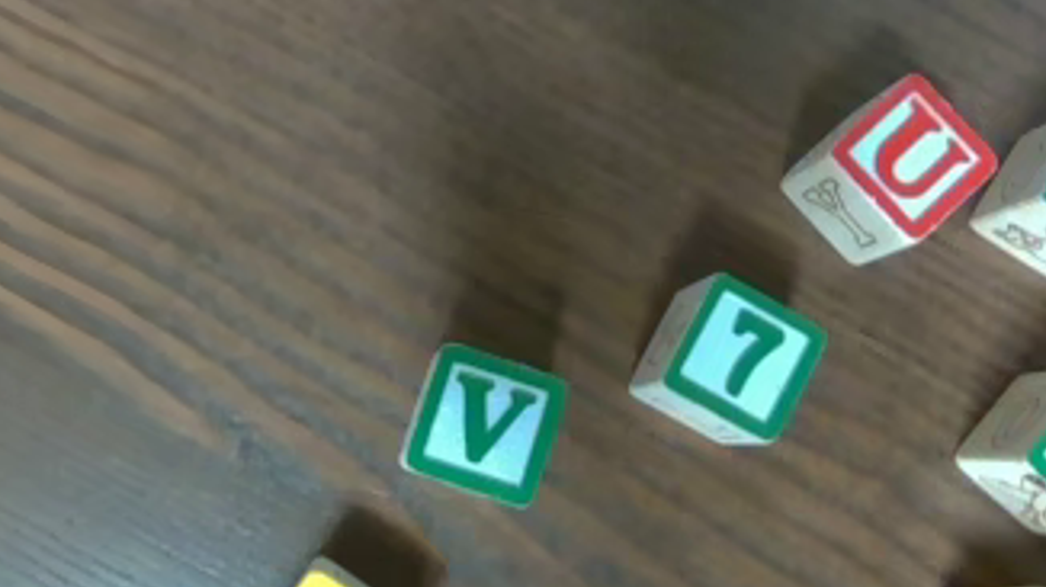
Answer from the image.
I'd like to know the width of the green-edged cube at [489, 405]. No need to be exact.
roughly 3 centimeters
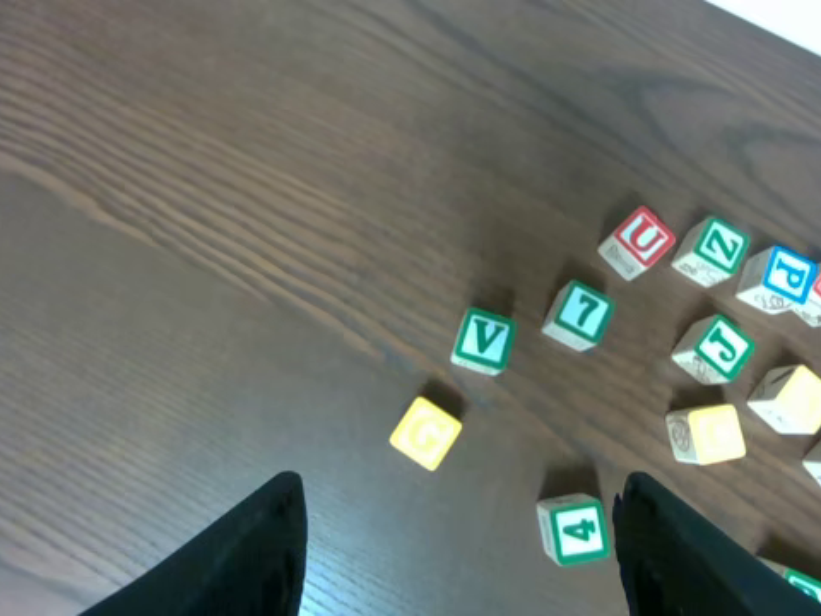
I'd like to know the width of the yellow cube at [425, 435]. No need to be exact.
roughly 3 centimeters
